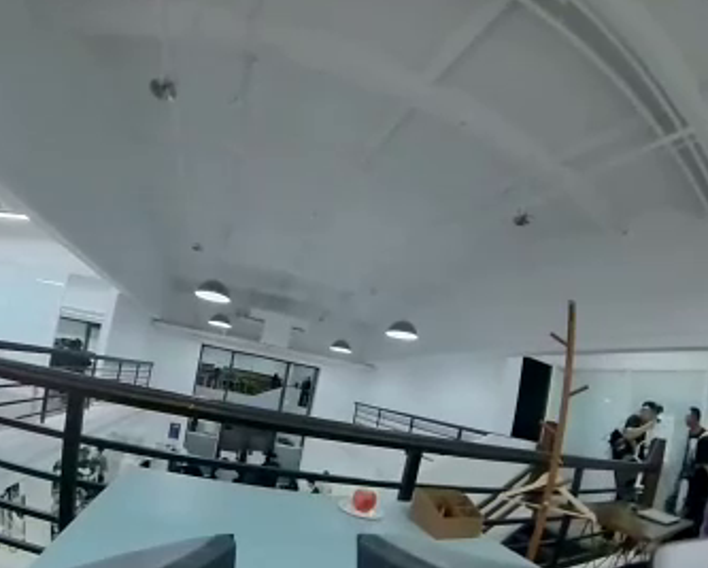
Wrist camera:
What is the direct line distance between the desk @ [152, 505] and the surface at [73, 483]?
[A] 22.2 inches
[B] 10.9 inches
[A] 22.2 inches
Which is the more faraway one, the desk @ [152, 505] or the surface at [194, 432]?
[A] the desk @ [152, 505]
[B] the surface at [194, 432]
[B] the surface at [194, 432]
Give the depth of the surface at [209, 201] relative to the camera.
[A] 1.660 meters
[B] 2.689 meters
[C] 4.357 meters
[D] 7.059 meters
[C] 4.357 meters
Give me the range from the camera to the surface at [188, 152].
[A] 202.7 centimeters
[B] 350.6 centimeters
[B] 350.6 centimeters
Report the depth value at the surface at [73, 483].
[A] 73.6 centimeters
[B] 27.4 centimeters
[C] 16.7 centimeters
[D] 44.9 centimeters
[A] 73.6 centimeters
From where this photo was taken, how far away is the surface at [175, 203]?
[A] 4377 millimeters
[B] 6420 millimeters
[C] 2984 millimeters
[A] 4377 millimeters
